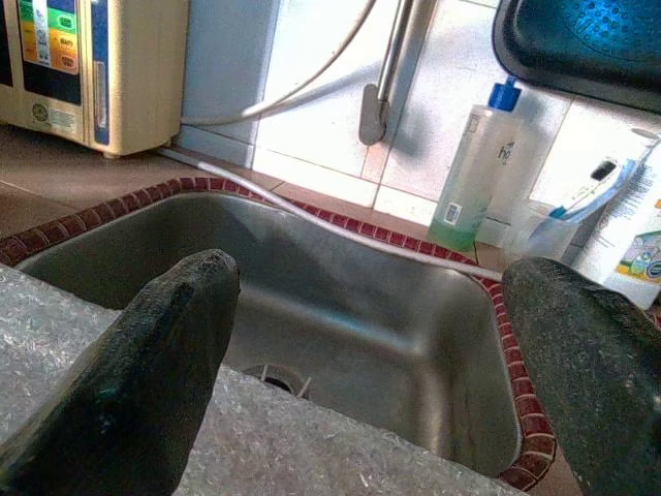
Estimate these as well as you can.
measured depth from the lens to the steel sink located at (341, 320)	0.561 m.
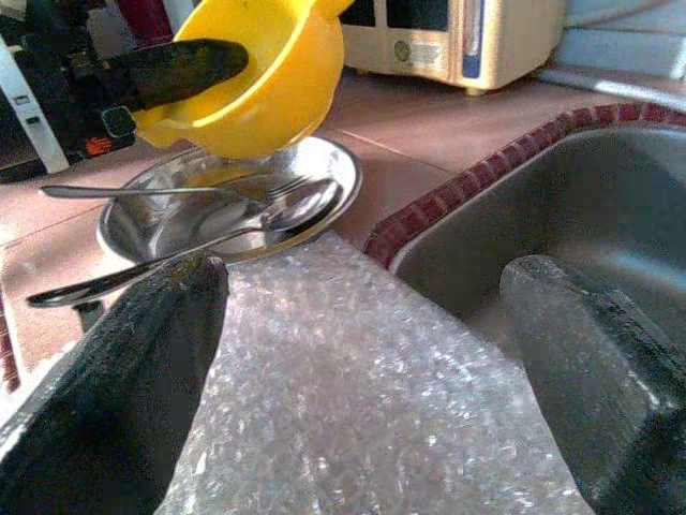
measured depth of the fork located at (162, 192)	0.299 m.
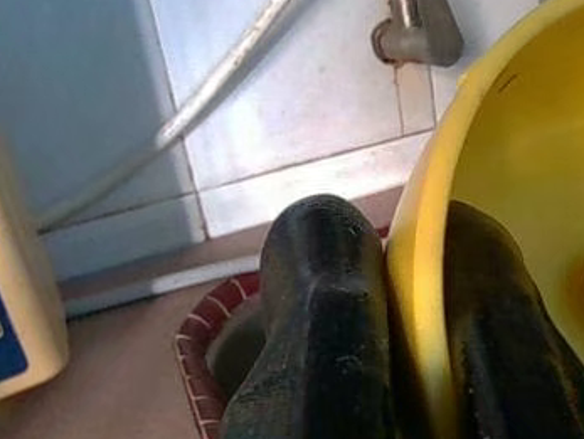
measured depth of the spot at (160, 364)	0.352 m.
